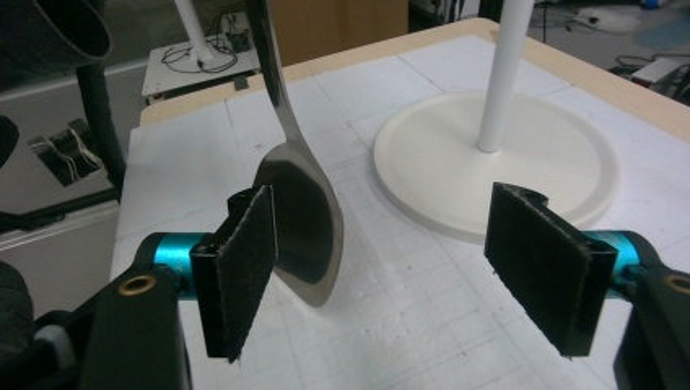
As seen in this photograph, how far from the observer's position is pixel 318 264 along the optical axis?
0.22 m

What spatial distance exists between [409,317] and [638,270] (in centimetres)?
17.7

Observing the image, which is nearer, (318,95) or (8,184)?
(318,95)

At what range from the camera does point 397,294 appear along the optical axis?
0.24m

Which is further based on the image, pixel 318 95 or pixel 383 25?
pixel 383 25

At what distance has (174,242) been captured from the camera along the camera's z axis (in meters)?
0.08

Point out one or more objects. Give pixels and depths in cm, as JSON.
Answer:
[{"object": "blade", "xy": [305, 220], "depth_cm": 21.1}]

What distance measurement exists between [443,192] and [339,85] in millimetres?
247

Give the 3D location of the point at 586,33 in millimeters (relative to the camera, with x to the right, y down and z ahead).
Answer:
(1360, -907, 1974)

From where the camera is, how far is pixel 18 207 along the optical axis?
1.41 meters

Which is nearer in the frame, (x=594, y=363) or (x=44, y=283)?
(x=594, y=363)

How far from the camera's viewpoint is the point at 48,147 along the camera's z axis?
1425mm

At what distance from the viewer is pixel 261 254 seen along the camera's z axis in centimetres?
9.0

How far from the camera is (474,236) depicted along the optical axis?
0.26 m

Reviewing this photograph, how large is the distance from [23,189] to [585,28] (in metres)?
2.96

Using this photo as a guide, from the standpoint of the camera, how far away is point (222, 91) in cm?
54.0

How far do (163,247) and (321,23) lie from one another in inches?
74.08

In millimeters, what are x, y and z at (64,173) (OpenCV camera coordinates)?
(-1195, -90, 1493)
